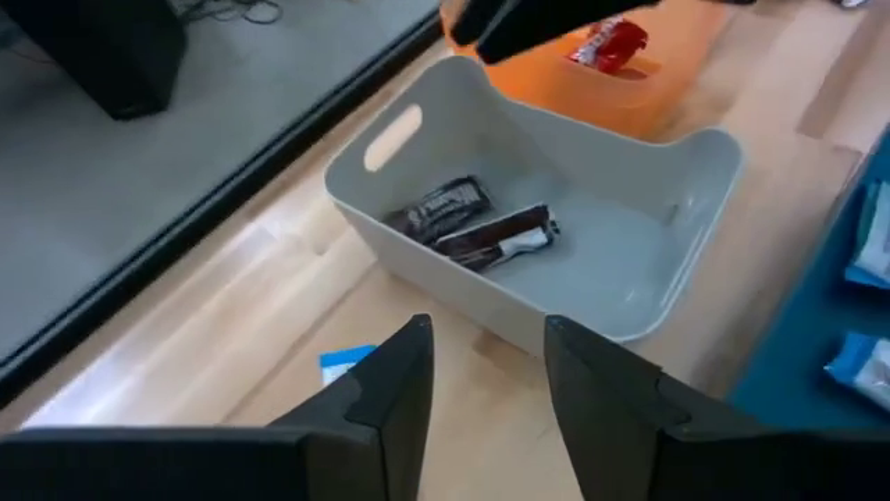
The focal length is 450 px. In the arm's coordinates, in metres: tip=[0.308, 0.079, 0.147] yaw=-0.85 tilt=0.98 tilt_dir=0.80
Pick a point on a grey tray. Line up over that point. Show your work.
Grey tray: pixel (633, 301)
Going straight down, the gripper lands at: (505, 462)
Error right in the picture ≈ 0.082 m
Error up in the picture ≈ 0.084 m
Picture right, in the arm's axes = (cos(yaw), sin(yaw)) = (cos(-0.85), sin(-0.85)) = (0.660, -0.751)
Picture up, in the arm's axes = (-sin(yaw), cos(yaw)) = (0.751, 0.660)
Move = error right × picture right + error up × picture up = 0.082 × (0.660, -0.751) + 0.084 × (0.751, 0.660) = (0.117, -0.006) m
New position = tip + move = (0.308, 0.079) + (0.117, -0.006) = (0.425, 0.073) m
Distance to move = √(0.117² + (-0.006)²) = 0.117 m
Lined up already (within 0.02 m)? 0.117 ≥ 0.02, so no
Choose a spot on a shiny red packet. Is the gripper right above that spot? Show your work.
Shiny red packet: pixel (609, 45)
Going straight down, the gripper lands at: (505, 462)
Error right in the picture ≈ 0.103 m
Error up in the picture ≈ 0.286 m
Picture right, in the arm's axes = (cos(yaw), sin(yaw)) = (cos(-0.85), sin(-0.85)) = (0.660, -0.751)
Picture up, in the arm's axes = (-sin(yaw), cos(yaw)) = (0.751, 0.660)
Move = error right × picture right + error up × picture up = 0.103 × (0.660, -0.751) + 0.286 × (0.751, 0.660) = (0.283, 0.111) m
New position = tip + move = (0.308, 0.079) + (0.283, 0.111) = (0.591, 0.190) m
Distance to move = √(0.283² + 0.111²) = 0.304 m
Lined up (within 0.02 m)? 0.304 ≥ 0.02, so no
